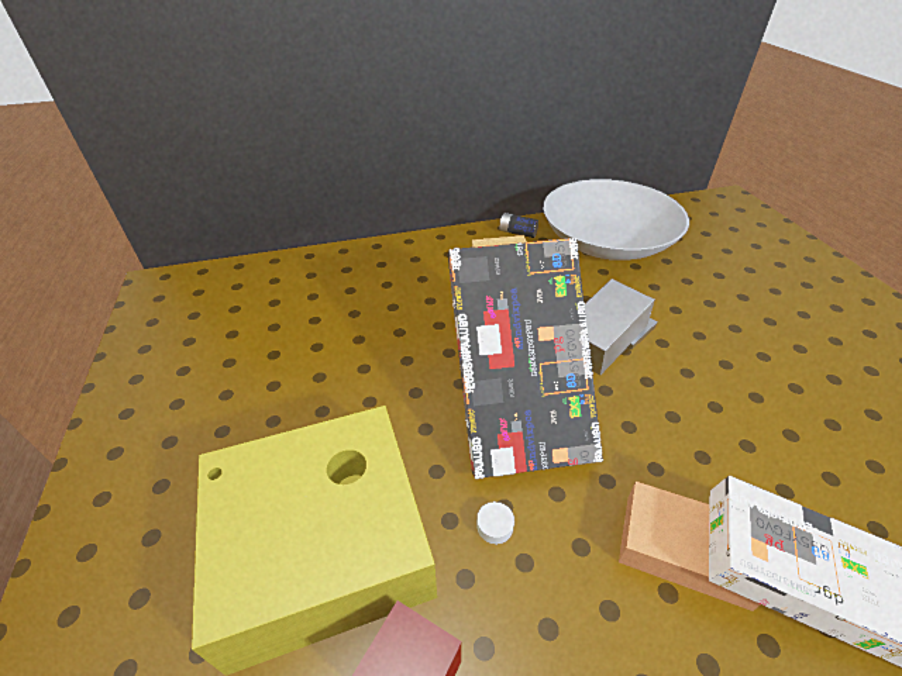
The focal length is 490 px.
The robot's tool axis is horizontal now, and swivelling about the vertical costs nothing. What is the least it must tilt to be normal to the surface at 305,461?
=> 90 degrees
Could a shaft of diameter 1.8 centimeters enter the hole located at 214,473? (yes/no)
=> no
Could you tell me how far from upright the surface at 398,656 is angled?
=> 90 degrees
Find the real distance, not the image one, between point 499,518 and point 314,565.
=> 14.3 centimeters
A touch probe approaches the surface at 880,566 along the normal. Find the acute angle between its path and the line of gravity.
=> 10 degrees
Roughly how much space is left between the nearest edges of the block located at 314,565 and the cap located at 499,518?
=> 4.5 centimeters
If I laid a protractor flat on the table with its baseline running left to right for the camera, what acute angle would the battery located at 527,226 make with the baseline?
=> 24 degrees
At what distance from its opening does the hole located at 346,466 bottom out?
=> 3.6 centimeters
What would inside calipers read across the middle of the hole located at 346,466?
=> 3.0 centimeters
